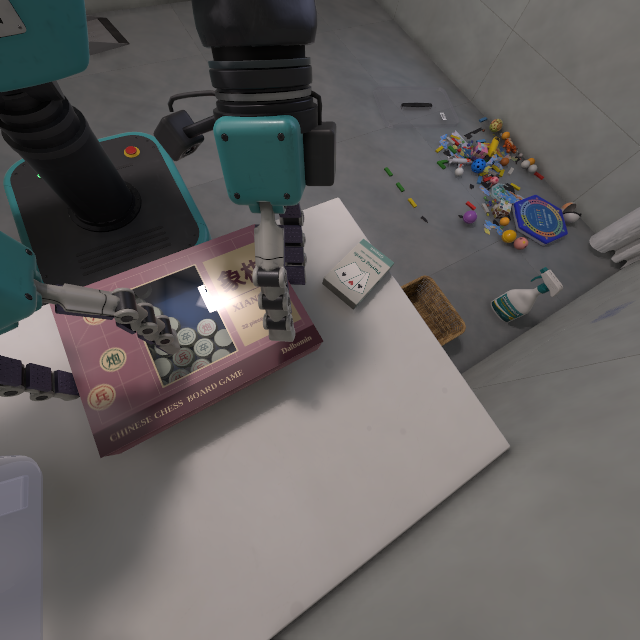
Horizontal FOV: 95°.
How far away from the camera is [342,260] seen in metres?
0.40

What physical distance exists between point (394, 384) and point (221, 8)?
13.94 inches

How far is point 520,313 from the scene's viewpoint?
3.618ft

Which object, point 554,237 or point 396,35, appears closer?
point 554,237

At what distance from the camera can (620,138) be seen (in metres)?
1.22

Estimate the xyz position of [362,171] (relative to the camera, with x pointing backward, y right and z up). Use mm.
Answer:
(-1383, 200, 700)

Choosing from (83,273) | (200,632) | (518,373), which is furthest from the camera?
(83,273)

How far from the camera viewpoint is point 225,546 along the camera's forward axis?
0.952 feet

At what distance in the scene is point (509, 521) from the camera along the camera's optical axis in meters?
0.25

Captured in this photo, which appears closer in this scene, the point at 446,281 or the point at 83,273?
the point at 83,273

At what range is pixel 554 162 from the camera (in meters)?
1.46

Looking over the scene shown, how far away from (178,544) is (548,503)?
0.34 meters

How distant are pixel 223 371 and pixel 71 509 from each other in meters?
0.20

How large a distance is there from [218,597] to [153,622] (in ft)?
0.19

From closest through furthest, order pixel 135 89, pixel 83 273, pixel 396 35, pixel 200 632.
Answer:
1. pixel 200 632
2. pixel 83 273
3. pixel 135 89
4. pixel 396 35

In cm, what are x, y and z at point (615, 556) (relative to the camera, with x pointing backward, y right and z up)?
(-17.4, 17.5, -14.0)

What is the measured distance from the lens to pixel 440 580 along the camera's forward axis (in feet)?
0.75

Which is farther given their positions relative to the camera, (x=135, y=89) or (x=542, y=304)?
(x=135, y=89)

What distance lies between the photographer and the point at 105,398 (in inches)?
10.67

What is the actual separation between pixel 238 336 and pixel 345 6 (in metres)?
2.54

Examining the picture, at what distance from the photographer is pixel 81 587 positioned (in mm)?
266

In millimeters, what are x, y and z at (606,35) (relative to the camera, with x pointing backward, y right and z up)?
(-1135, 1108, 1100)

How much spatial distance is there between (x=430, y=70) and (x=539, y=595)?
2.32 m
